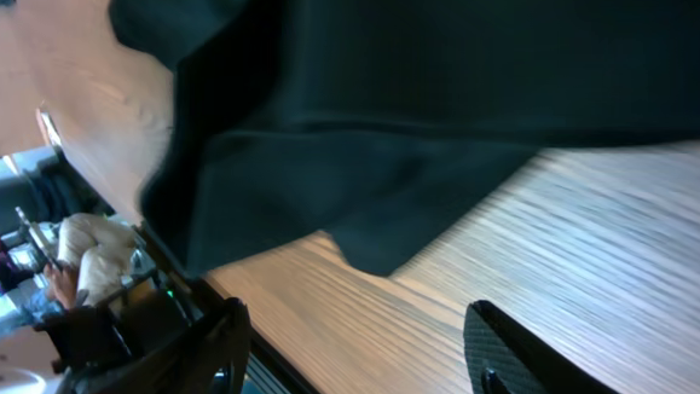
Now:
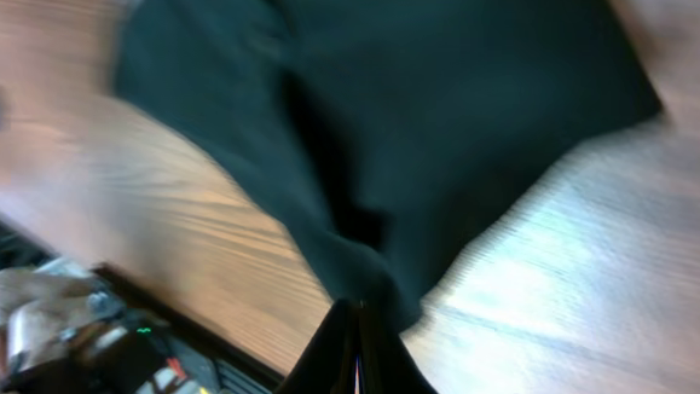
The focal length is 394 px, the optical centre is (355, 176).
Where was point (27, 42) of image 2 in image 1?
[99, 7]
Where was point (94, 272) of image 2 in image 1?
[139, 232]
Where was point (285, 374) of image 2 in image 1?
[294, 364]
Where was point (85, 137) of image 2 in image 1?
[139, 102]
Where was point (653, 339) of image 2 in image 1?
out of view
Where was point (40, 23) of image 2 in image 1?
out of view
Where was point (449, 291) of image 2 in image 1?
hidden
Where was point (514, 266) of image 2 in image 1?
[542, 300]
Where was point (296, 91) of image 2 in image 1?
hidden
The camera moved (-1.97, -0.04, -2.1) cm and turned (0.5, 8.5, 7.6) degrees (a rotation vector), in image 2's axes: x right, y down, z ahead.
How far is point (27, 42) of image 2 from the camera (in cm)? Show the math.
In image 1: (99, 7)
Lens distortion: small
Corrected for the turn = (99, 7) rotated by (-0.5, -8.5, -7.6) degrees = (-16, 34)
Disparity in x = -16 - 27 = -43 px
Pixels from centre = -16 - 355 = -371 px
Depth = (focal length × move right - pixels from centre × move ahead) / disparity = (394 × (-1.97) - (-371) × (-2.1)) / (-43) = (-776.18 - 779.1) / (-43) = -1555.28 / (-43) = 36.2 cm
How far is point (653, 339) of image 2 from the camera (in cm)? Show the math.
In image 1: out of view, so can't triangulate
Depth ≈ 18.0 cm
